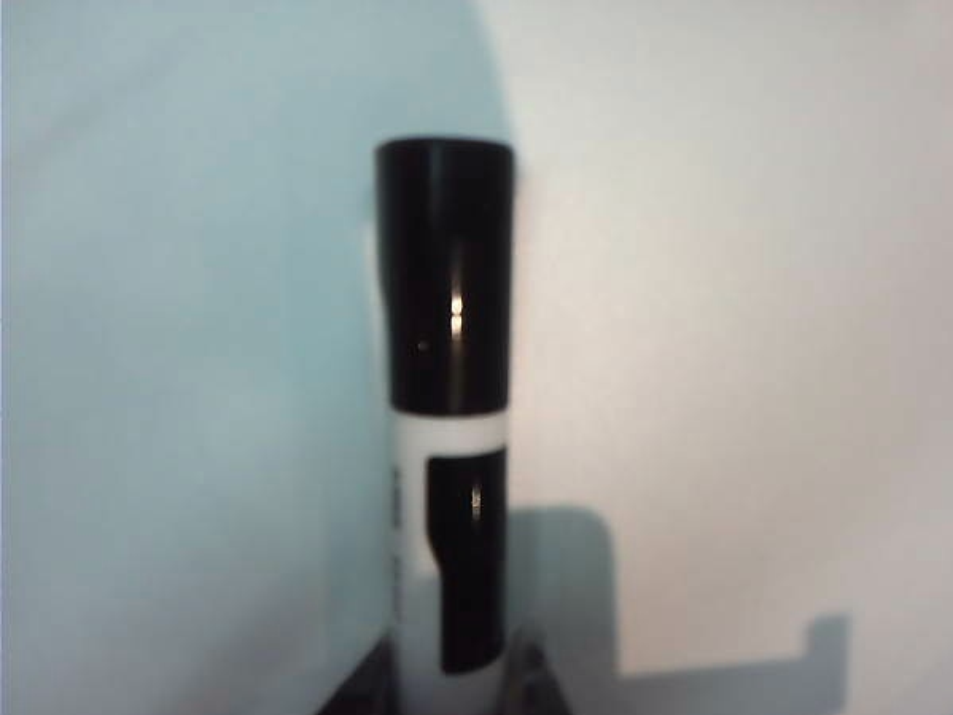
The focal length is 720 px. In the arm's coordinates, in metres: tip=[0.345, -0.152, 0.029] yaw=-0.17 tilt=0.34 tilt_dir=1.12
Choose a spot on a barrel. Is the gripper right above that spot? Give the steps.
Barrel: pixel (447, 478)
Where the gripper would land: (452, 673)
Offset right in the picture ≈ -0.001 m
Offset up in the picture ≈ 0.028 m
Picture right, in the arm's axes = (cos(yaw), sin(yaw)) = (cos(-0.17), sin(-0.17)) = (0.986, -0.169)
Picture up, in the arm's axes = (-sin(yaw), cos(yaw)) = (0.169, 0.986)
Move = offset right × picture right + offset up × picture up = -0.001 × (0.986, -0.169) + 0.028 × (0.169, 0.986) = (0.004, 0.028) m
Target = tip + move = (0.345, -0.152) + (0.004, 0.028) = (0.349, -0.124) m
Distance to move = √(0.004² + 0.028²) = 0.028 m
Lined up (within 0.02 m)? 0.028 ≥ 0.02, so no
